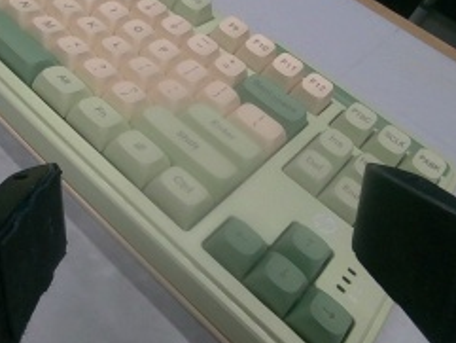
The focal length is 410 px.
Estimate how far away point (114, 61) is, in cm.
19.6
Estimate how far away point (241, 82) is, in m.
0.21
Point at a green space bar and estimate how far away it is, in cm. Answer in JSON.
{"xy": [12, 44], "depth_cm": 18.3}
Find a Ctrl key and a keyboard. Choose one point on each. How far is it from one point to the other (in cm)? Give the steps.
Ctrl key: at (176, 192), depth ≈ 15.4 cm
Keyboard: at (212, 143), depth ≈ 17.8 cm
Difference across the image ≈ 2.5 cm
Depth difference = 17.8 − 15.4 = 2.4 cm
Distance = √(difference across the image² + depth difference²) = √(2.5² + 2.4²) = 3.5 cm
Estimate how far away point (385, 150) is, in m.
0.20
